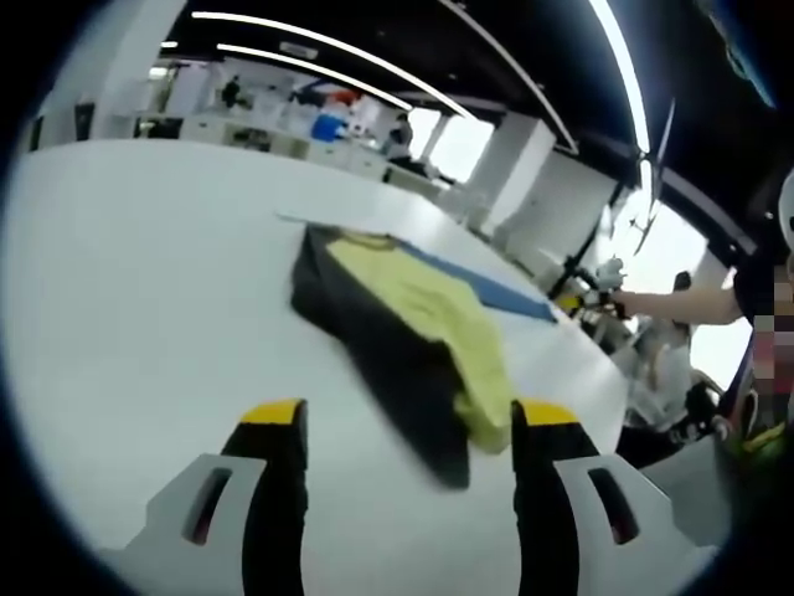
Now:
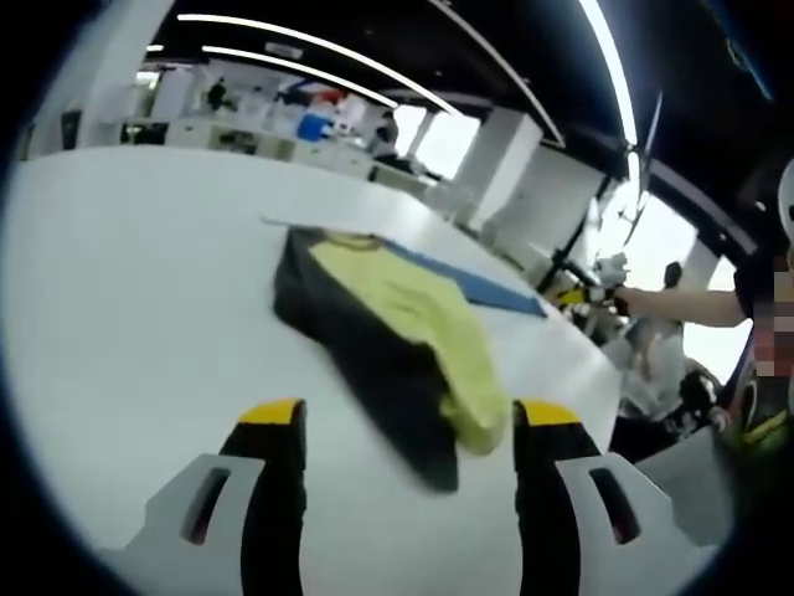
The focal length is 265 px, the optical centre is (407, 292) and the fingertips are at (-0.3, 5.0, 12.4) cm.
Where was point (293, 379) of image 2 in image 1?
[310, 376]
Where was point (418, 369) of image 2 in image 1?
[435, 368]
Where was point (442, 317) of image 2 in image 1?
[457, 317]
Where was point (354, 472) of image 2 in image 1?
[365, 469]
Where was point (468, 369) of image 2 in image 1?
[482, 369]
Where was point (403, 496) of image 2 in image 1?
[415, 493]
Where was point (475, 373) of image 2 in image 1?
[489, 373]
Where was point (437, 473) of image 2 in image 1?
[450, 471]
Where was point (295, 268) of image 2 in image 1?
[314, 265]
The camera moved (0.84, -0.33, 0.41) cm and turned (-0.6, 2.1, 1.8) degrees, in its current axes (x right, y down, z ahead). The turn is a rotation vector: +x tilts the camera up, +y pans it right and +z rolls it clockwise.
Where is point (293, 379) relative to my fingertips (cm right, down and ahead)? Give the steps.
Match in image 1: (310, 376)
Lens distortion: small
Without the rotation = (310, 376) rotated by (0.6, -2.1, -1.8) degrees = (302, 377)
Shift in x = 302 - 293 = 9 px, too small to triangulate
Depth by eye ~ 19.1 cm
Right of the camera ~ -9.2 cm
Down from the camera ~ 7.0 cm
From the fingertips = (right, down, depth) - fingertips = (-9.2, 7.0, 19.1) - (-0.3, 5.0, 12.4) = (-8.9, 2.0, 6.7) cm
If I closed now, would that point be between the fingertips? no
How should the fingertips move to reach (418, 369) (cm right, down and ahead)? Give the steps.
Match in image 1: (435, 368)
Lens distortion: small
Without the rotation = (435, 368) rotated by (0.6, -2.1, -1.8) degrees = (427, 364)
Shift in x = 427 - 418 = 9 px, too small to triangulate
Depth by eye ~ 22.3 cm
Right of the camera ~ 1.0 cm
Down from the camera ~ 6.7 cm
From the fingertips = (right, down, depth) - fingertips = (1.0, 6.7, 22.3) - (-0.3, 5.0, 12.4) = (1.3, 1.7, 9.9) cm
If I closed now, would that point be between the fingertips? no
